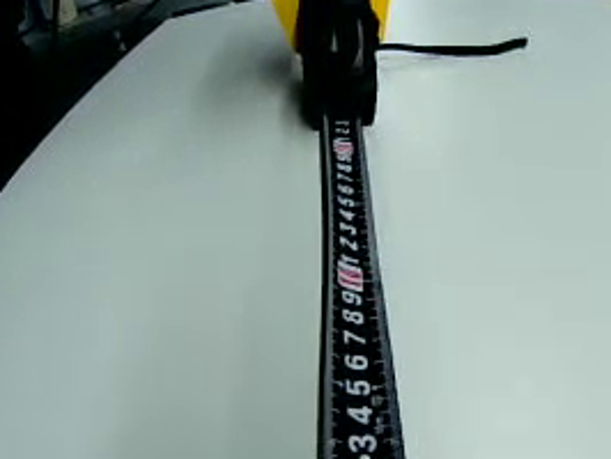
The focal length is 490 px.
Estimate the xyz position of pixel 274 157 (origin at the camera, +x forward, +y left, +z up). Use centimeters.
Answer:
(27.9, 1.8, 4.2)

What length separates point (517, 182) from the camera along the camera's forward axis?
229mm

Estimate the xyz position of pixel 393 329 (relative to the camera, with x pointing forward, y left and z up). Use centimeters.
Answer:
(17.0, -3.2, -3.6)

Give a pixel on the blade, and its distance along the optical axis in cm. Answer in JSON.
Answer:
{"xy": [354, 333], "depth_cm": 16.0}

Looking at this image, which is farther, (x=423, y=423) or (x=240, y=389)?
(x=240, y=389)

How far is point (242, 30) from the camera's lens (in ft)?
1.739

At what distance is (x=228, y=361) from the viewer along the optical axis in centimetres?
17.1

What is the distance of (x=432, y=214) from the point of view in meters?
0.218

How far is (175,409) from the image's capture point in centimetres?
15.8

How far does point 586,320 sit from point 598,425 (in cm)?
4.5

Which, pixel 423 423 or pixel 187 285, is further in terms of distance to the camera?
pixel 187 285

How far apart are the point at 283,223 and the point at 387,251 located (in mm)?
53

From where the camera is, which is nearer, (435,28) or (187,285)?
(187,285)

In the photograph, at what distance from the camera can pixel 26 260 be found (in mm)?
247

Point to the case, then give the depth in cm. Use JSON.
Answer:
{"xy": [334, 81], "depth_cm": 27.4}

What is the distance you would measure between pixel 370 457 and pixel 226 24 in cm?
57.6

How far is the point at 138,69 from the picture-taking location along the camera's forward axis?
1.605 feet

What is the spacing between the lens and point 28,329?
203mm

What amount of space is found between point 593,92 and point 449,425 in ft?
0.959
